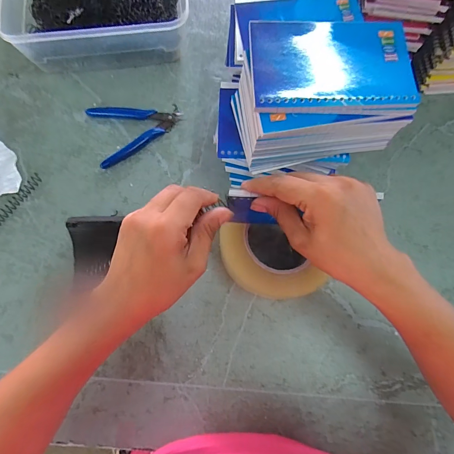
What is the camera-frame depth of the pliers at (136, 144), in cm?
41.3
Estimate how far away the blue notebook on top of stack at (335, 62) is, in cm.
25.9
